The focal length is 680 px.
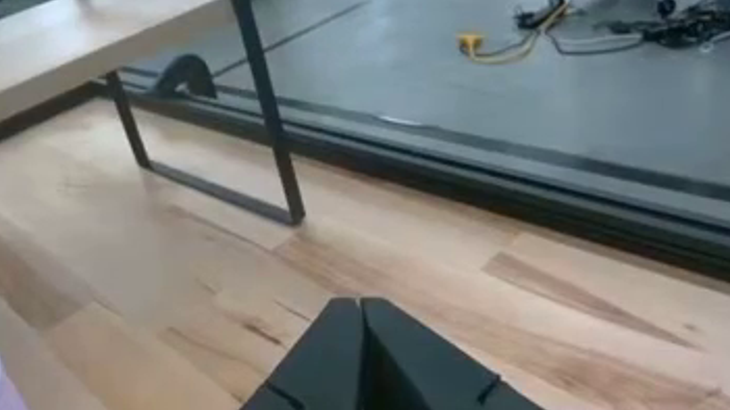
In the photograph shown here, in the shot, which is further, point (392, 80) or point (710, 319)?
point (392, 80)

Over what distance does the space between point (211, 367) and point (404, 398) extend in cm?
26.6

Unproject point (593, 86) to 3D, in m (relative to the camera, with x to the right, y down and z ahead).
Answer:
(0.669, -0.351, 2.081)

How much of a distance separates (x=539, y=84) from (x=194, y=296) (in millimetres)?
1942

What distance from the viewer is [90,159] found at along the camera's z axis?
589 millimetres

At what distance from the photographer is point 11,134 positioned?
0.691 metres

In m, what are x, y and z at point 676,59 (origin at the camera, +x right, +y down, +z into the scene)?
(0.938, -0.443, 2.158)

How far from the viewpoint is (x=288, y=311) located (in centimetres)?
35.5

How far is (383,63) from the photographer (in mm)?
2567

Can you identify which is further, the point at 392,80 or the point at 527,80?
the point at 392,80

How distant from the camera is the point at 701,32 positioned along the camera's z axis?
2293 millimetres

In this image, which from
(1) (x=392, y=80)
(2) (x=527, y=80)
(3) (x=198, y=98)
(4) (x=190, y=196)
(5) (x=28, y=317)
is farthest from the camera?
(1) (x=392, y=80)

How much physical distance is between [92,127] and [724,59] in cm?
198.6

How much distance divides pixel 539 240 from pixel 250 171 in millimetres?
229

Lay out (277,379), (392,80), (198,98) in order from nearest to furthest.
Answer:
(277,379) < (198,98) < (392,80)

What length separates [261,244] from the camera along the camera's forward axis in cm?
41.5

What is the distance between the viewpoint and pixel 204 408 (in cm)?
30.2

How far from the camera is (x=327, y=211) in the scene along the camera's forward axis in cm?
43.6

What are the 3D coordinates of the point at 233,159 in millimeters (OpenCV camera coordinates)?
(-106, -36, 532)

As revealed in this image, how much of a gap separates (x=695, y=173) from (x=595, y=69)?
67.8 cm

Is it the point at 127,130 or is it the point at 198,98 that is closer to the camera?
the point at 127,130

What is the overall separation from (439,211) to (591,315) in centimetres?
12.1

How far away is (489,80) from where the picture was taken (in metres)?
2.268
